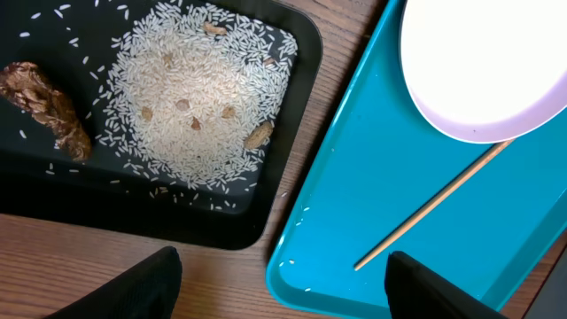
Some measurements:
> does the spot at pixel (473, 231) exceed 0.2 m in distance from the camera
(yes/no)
Yes
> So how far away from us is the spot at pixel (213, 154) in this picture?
24.2 cm
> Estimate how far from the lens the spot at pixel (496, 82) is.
25.4 cm
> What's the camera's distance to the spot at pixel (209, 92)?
22.1 cm
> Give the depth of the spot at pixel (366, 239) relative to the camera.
30.1 cm
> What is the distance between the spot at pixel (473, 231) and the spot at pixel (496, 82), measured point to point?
16.3 cm
